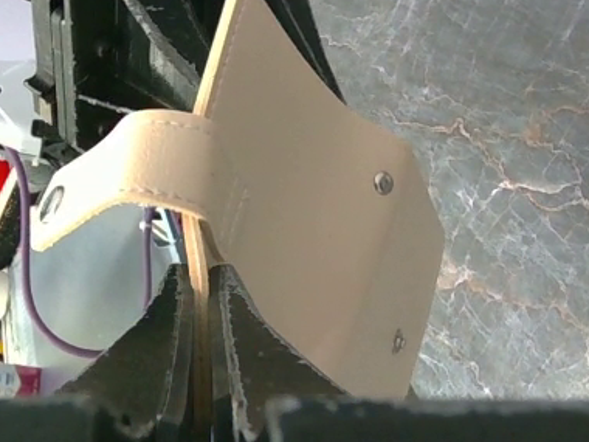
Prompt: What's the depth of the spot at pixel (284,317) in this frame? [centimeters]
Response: 16.5 centimeters

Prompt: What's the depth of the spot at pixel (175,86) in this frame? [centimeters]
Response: 20.0 centimeters

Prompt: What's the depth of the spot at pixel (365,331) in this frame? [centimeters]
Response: 19.3 centimeters

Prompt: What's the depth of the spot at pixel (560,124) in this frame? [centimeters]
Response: 33.2 centimeters

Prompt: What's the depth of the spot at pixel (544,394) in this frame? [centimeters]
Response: 31.6 centimeters

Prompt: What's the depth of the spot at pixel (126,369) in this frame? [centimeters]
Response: 8.5 centimeters

